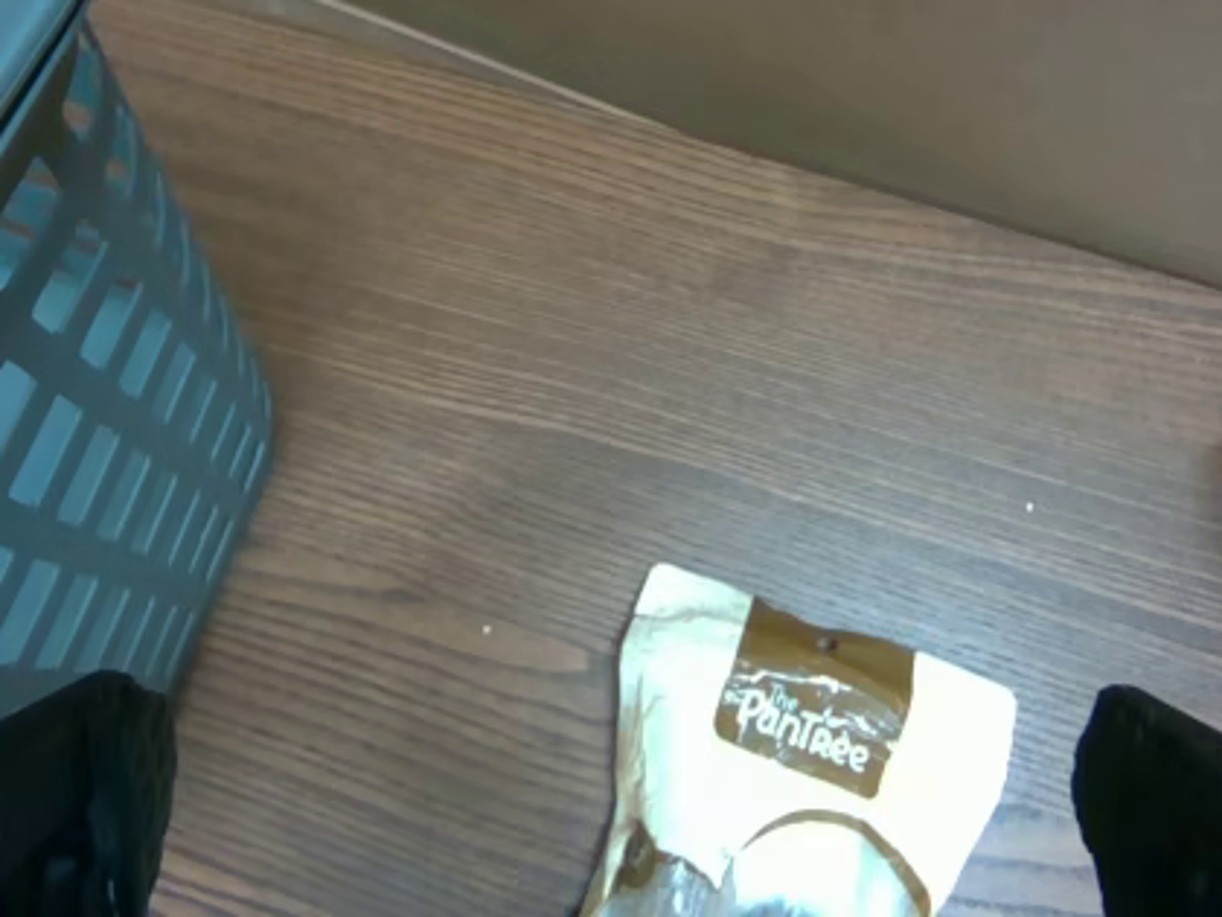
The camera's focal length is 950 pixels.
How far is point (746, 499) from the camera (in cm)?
41.5
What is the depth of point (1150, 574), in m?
0.405
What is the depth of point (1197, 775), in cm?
7.7
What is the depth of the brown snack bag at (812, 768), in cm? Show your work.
Actual size ≈ 14.8 cm
Edge pixels: (617, 739), (997, 796)
Apparent size = √((997 - 617)² + (796 - 739)²) = 384 px
Distance from the camera = focal length × actual size / apparent size = 950 × 14.8 / 384 = 36.6 cm
